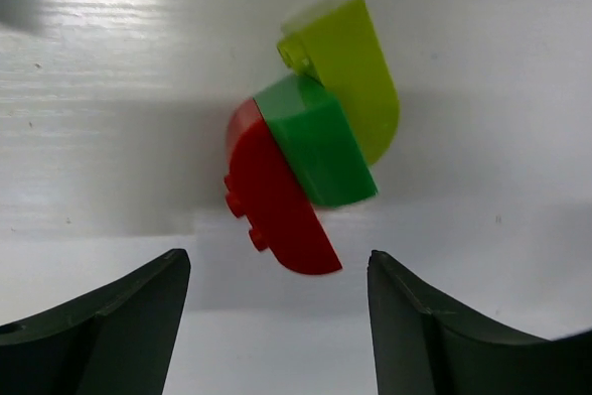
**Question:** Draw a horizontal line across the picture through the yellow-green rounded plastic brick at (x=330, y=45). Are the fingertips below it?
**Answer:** Yes.

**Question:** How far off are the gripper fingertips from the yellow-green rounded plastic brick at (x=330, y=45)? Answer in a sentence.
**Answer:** Distance is 7.8 centimetres.

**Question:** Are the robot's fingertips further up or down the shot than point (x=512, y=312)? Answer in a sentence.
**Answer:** In the shot, the robot's fingertips appear further up.

